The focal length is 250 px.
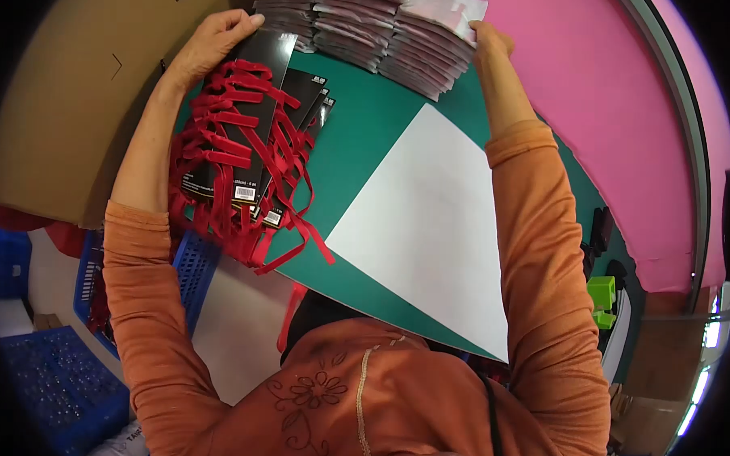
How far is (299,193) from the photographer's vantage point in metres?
0.33

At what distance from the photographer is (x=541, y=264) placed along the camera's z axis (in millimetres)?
163

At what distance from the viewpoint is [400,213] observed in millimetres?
355

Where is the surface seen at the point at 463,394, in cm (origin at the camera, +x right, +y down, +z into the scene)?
(9.5, 16.0, 18.5)

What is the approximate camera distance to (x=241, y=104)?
22.0 cm

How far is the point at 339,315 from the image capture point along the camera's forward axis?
47.7 centimetres

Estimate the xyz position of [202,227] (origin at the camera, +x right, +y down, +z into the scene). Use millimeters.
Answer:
(-219, 0, 282)

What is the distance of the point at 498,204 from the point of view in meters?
0.23

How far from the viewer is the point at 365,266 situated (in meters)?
0.34

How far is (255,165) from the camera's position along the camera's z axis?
0.24 metres

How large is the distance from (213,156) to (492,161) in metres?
0.29

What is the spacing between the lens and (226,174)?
22.6cm

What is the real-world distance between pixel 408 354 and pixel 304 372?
0.422ft

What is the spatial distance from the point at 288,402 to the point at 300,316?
32.5 centimetres

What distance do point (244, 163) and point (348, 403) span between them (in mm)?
258

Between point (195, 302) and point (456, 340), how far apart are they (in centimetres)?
100.4

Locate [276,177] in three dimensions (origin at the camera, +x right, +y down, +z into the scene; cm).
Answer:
(-10.0, -5.7, 26.6)
